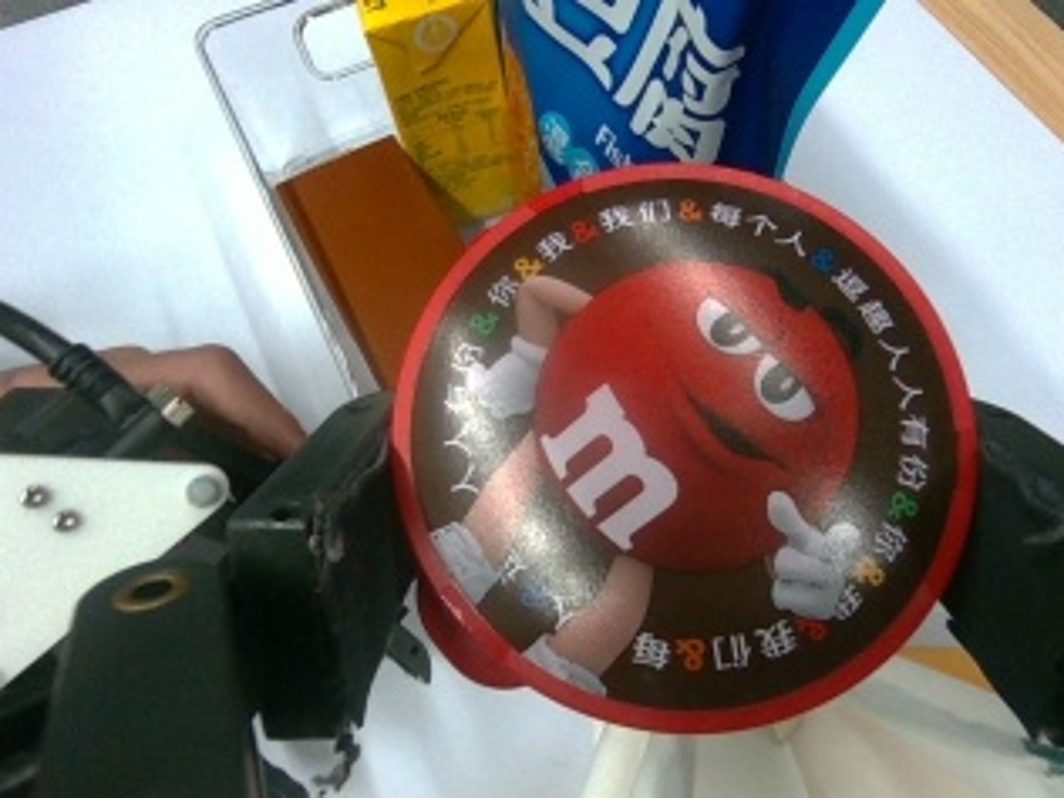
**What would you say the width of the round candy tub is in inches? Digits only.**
2.6

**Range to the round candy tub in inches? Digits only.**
3.3

